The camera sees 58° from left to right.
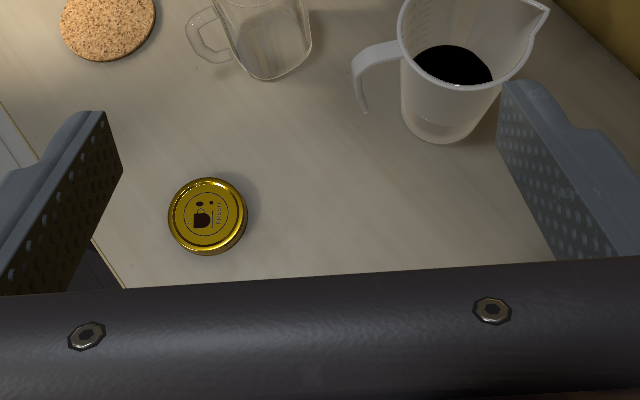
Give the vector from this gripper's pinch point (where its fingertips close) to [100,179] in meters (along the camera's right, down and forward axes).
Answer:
(-0.053, 0.015, -0.011)

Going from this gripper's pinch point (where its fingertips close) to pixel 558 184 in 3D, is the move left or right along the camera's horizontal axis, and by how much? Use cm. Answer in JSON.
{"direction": "right", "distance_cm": 5.4}

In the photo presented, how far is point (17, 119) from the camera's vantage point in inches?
22.87

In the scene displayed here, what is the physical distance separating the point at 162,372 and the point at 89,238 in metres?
0.08

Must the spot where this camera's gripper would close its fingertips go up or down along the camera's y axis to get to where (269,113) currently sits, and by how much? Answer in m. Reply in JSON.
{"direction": "up", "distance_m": 0.064}

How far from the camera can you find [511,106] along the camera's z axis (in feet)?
0.49

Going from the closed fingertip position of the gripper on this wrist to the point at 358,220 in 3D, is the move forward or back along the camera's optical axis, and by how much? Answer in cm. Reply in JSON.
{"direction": "forward", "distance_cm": 36.7}

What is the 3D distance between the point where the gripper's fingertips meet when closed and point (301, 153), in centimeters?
39.0

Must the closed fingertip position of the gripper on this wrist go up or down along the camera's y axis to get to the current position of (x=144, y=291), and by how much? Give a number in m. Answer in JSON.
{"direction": "down", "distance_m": 0.033}

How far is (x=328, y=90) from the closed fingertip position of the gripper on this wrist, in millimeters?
415

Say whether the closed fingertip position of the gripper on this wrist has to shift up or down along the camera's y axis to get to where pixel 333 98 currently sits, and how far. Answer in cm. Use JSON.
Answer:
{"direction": "up", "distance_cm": 7.8}

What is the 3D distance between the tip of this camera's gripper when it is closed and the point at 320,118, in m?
0.40

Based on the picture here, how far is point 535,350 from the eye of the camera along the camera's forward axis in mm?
66

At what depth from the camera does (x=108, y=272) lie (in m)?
1.14

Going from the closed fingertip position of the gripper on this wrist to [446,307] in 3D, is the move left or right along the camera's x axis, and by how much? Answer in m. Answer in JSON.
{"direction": "right", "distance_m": 0.020}

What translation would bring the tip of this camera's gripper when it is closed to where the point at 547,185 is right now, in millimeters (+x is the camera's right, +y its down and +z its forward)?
(54, 17, -35)

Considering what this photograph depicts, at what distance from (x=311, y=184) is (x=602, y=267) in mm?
469

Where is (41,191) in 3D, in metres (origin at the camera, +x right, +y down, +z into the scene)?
(-0.060, -0.002, 0.126)

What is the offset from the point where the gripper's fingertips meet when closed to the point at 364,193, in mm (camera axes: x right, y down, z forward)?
(45, 14, 374)

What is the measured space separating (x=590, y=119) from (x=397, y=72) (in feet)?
0.61
